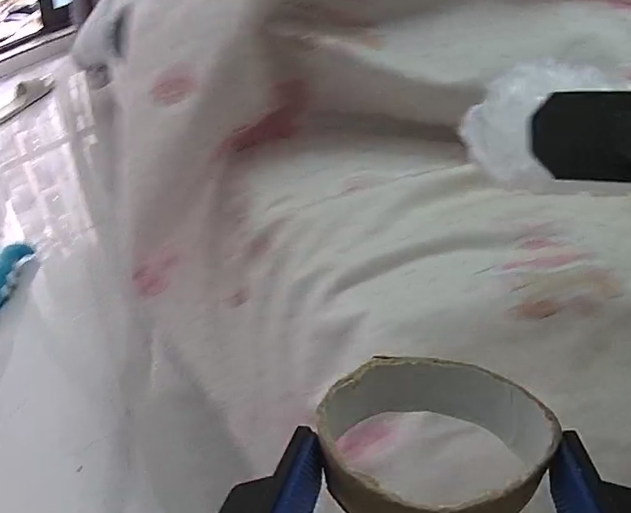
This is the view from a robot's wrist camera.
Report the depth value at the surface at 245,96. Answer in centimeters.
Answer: about 24.4 centimetres
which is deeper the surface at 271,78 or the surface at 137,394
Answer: the surface at 137,394
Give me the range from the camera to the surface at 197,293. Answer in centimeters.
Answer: about 30.7 centimetres
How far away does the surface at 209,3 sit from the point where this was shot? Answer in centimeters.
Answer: about 21.8 centimetres
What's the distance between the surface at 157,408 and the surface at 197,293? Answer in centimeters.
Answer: about 40.1 centimetres
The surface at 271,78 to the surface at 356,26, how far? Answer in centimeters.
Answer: about 5.0 centimetres
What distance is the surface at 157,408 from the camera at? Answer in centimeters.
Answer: about 63.6 centimetres
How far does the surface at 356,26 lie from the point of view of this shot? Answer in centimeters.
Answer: about 23.7 centimetres
